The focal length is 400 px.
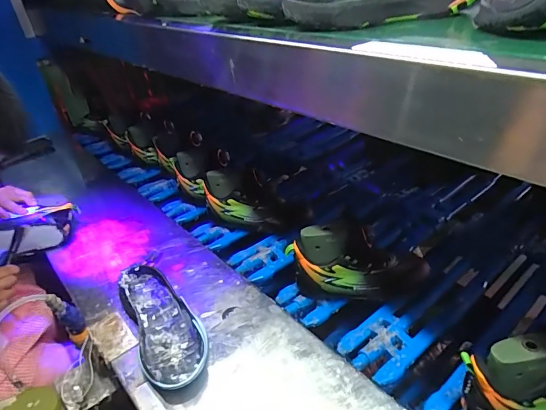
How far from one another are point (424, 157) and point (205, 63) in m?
0.751

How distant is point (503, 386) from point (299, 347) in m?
0.250

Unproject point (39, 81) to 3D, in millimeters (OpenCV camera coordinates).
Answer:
(-772, -410, 1340)

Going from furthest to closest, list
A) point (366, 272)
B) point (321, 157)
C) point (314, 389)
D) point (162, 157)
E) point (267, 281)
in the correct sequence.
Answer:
point (321, 157) > point (162, 157) > point (267, 281) > point (366, 272) > point (314, 389)

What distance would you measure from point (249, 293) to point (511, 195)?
2.099 feet

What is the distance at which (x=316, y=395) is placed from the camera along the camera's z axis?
1.665ft

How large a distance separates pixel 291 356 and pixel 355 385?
0.308ft

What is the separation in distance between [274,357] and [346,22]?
1.451 feet

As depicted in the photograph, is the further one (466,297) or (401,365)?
(466,297)

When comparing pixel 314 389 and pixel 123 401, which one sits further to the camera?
pixel 123 401

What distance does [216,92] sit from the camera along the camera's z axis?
4.618 feet

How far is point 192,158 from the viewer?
93.2cm

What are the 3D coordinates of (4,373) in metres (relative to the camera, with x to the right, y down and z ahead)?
(-0.488, 0.306, 0.734)

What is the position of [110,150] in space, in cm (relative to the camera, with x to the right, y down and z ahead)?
(-53.4, -18.0, 132.9)

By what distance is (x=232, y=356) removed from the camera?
571 millimetres

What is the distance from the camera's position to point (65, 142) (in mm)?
1348

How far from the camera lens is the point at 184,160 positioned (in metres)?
0.939

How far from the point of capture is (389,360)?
0.576 meters

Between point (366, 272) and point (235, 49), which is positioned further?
point (366, 272)

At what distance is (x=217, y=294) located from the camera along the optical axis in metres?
0.669

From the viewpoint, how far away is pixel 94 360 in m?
0.620

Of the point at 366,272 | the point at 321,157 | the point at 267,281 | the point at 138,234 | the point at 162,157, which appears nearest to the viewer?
the point at 366,272

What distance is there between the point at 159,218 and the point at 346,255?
45.5 centimetres
